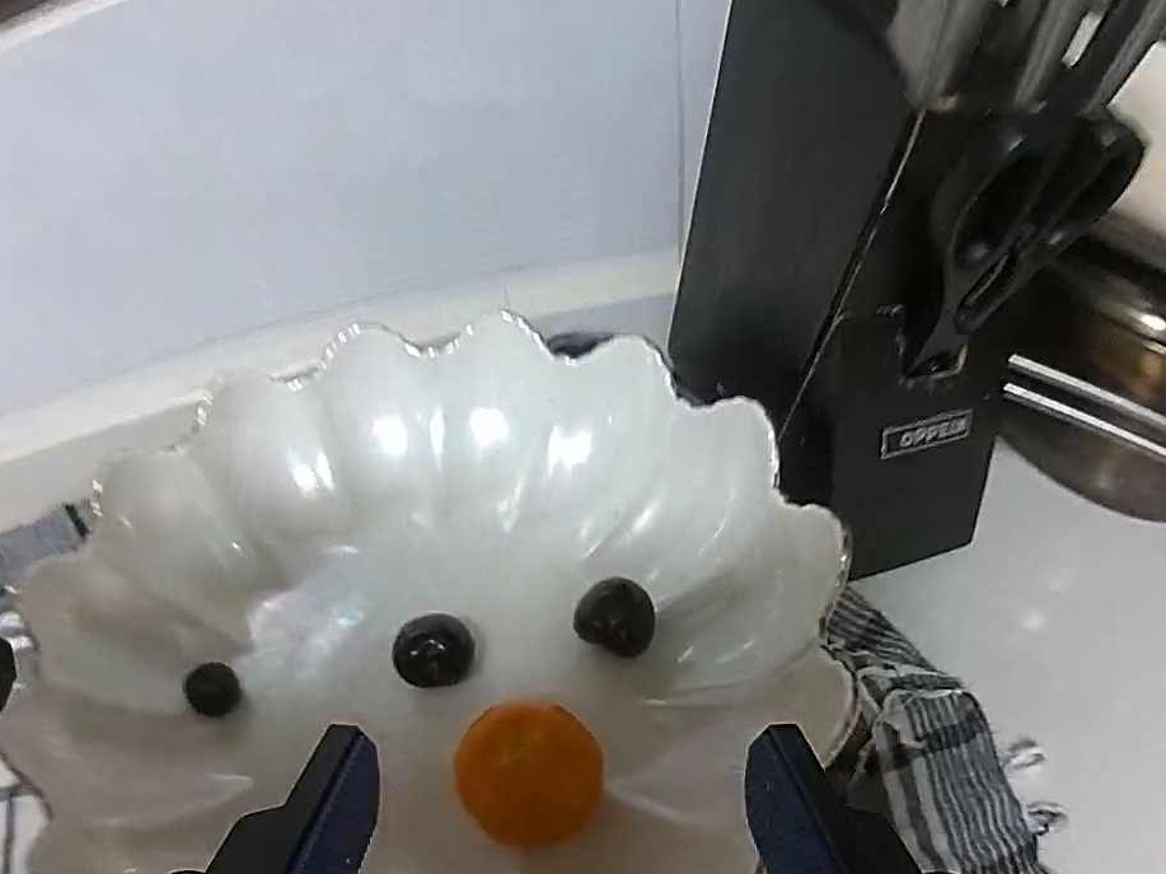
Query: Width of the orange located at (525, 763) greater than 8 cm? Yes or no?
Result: no
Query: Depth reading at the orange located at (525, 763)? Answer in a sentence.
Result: The depth of the orange located at (525, 763) is 22.0 cm.
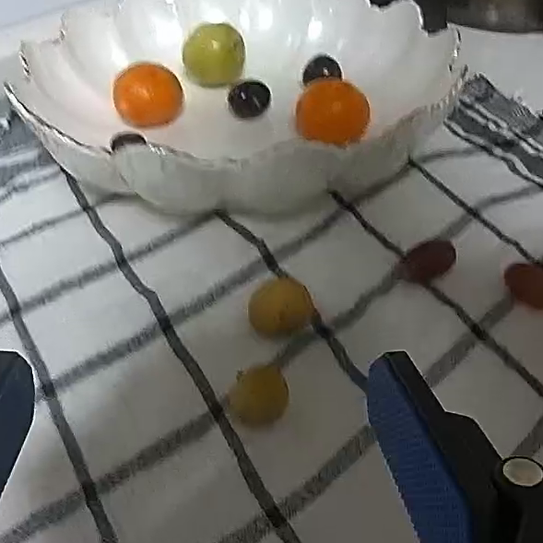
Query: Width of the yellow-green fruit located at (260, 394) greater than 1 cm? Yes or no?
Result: yes
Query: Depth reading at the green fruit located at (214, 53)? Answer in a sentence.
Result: The depth of the green fruit located at (214, 53) is 40.1 cm.
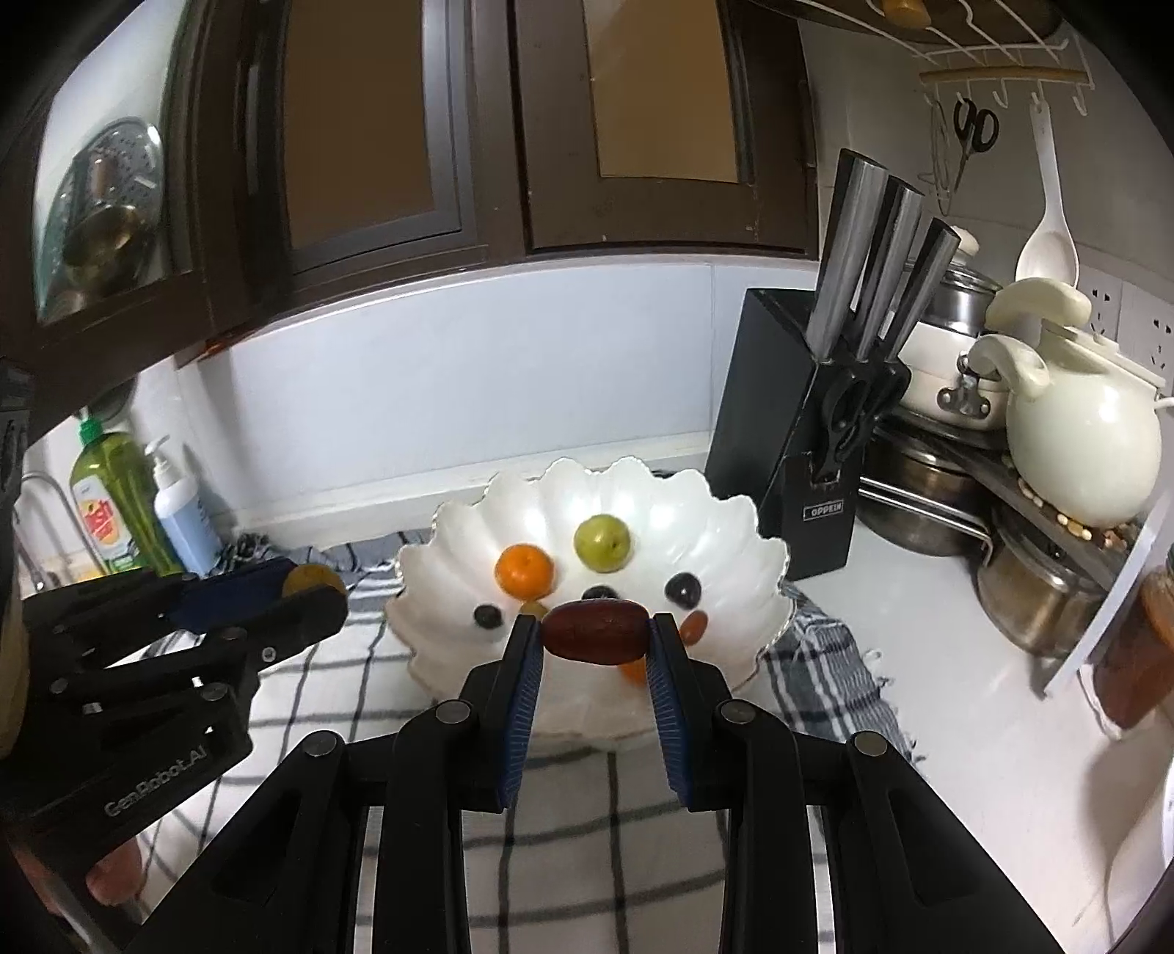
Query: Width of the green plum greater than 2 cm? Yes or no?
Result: yes
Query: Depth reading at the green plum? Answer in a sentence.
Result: The depth of the green plum is 36.8 cm.
